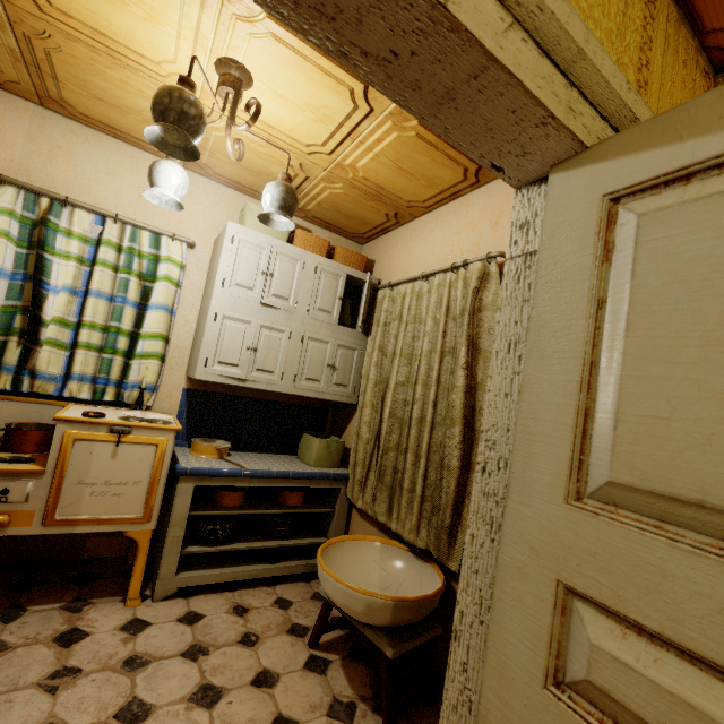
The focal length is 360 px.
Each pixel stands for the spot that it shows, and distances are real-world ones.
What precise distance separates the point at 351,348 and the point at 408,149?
1506 mm

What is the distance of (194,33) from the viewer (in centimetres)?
165

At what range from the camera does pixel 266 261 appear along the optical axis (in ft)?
8.71

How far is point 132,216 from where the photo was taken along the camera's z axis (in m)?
2.62

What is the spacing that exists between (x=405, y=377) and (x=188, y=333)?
172 cm

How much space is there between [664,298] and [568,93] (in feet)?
1.71

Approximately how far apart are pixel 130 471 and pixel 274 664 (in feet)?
4.28

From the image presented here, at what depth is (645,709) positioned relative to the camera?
0.60 meters

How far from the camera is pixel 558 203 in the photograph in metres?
0.92

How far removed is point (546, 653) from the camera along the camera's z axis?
0.74m

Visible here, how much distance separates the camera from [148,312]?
258 centimetres

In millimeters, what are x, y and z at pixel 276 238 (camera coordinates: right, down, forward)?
(-659, -955, 2791)

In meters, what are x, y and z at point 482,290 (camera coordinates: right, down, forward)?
(0.68, -0.40, 2.03)

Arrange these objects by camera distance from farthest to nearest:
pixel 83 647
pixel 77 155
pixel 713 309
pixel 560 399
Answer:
pixel 77 155, pixel 83 647, pixel 560 399, pixel 713 309

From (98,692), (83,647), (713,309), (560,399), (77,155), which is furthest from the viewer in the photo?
(77,155)

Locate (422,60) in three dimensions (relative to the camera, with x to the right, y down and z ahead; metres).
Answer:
(0.12, -0.61, 0.73)

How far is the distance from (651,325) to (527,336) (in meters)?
0.26

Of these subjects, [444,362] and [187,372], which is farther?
[187,372]

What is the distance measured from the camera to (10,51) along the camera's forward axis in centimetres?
194

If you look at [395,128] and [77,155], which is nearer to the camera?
[395,128]

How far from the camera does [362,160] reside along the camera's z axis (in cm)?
233

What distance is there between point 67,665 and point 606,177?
2748mm

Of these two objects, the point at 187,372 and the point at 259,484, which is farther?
the point at 187,372
